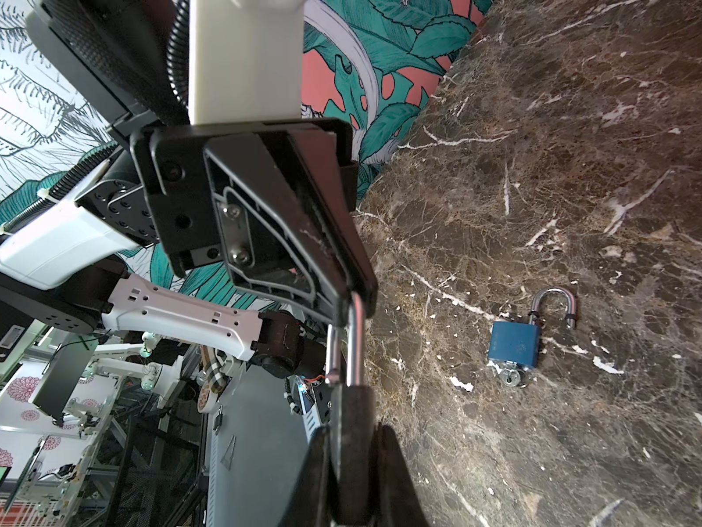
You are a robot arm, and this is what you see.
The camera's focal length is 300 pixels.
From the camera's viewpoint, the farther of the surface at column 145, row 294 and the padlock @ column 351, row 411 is the surface at column 145, row 294.
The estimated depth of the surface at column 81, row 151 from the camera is fifty-five centimetres.
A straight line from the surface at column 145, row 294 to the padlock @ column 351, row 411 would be forty-two centimetres long.
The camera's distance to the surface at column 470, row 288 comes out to thirty-eight centimetres.
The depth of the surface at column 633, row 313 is twenty-five centimetres.
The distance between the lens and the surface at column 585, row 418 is twenty-five centimetres.
